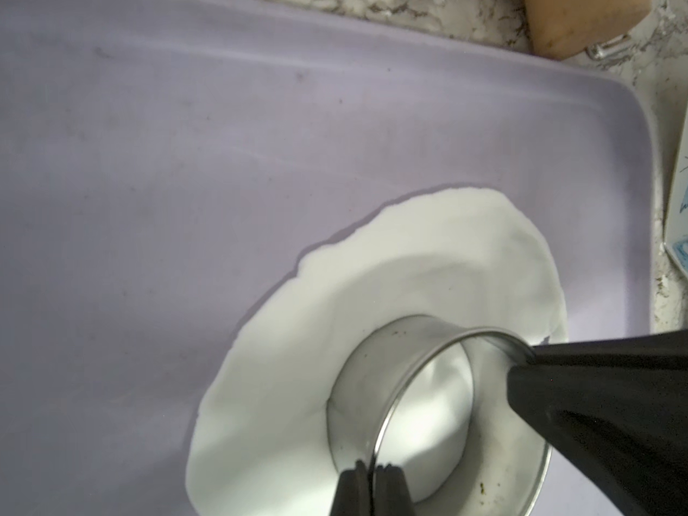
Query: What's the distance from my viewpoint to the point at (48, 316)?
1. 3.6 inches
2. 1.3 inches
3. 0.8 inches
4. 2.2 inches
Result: 1
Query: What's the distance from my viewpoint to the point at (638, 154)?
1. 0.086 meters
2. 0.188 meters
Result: 2
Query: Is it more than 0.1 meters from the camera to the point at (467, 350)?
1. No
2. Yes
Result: 2
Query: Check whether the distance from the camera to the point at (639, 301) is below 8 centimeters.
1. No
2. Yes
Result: 1
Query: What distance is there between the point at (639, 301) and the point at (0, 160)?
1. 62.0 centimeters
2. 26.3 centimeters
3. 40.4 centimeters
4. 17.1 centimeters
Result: 2
